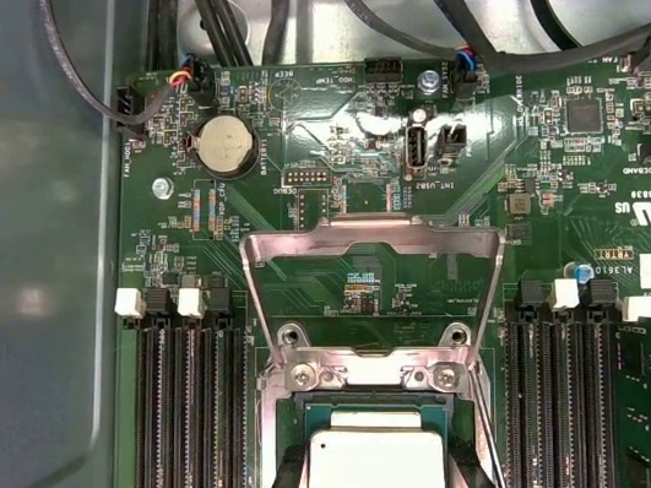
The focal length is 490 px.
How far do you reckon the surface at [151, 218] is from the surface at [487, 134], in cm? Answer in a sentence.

The surface at [151, 218] and the surface at [487, 134] sit about 12.1 cm from each other.

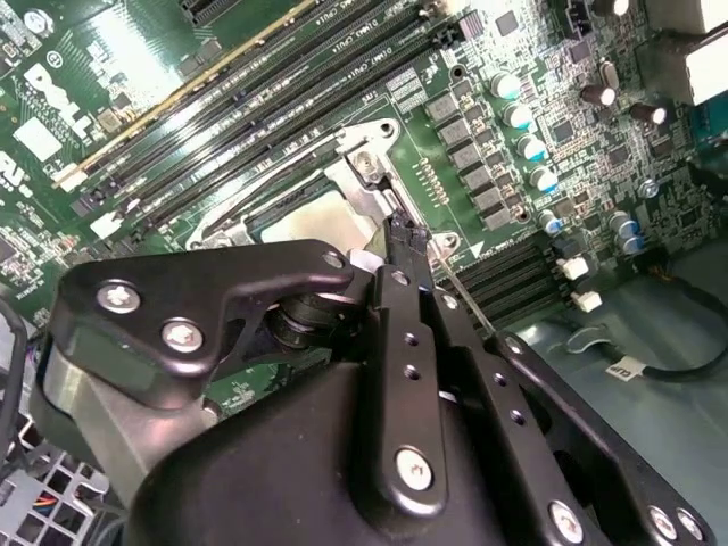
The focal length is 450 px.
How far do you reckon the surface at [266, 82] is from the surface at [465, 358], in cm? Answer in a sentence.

The surface at [266, 82] and the surface at [465, 358] sit about 11.9 cm from each other.

